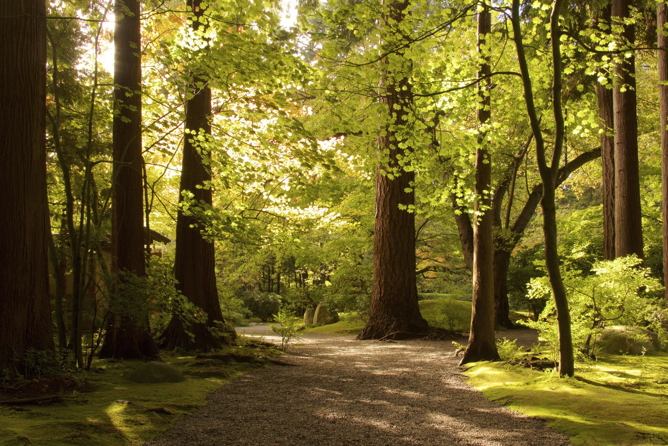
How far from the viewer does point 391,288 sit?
34.9 ft

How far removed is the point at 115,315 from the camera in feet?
20.3

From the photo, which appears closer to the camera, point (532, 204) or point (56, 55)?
point (56, 55)

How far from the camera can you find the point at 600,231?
16.6 m

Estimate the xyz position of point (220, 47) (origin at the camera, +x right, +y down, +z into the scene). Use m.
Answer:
(-1.57, -2.42, 6.22)

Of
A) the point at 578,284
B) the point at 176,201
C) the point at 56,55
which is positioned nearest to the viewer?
the point at 578,284

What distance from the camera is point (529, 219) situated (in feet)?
40.8

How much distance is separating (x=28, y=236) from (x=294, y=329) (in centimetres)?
515

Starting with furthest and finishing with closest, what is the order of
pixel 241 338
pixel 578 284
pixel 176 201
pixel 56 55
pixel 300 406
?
pixel 176 201, pixel 241 338, pixel 56 55, pixel 578 284, pixel 300 406

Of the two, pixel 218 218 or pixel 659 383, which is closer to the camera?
pixel 659 383

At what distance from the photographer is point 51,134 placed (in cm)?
735

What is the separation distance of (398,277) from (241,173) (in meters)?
4.94

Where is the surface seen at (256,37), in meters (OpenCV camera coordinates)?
(-1.11, -2.65, 6.42)

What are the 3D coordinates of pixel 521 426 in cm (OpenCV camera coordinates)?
(157, 170, 375)

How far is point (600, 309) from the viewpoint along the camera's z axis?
5.88 metres

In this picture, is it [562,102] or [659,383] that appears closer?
[659,383]

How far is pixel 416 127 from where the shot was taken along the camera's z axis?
555cm

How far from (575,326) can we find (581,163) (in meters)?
7.95

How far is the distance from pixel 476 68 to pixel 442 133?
353 centimetres

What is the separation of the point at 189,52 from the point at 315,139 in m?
2.06

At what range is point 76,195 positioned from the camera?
7.93 metres

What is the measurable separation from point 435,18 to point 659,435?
4.30 metres

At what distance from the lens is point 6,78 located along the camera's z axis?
14.7 feet
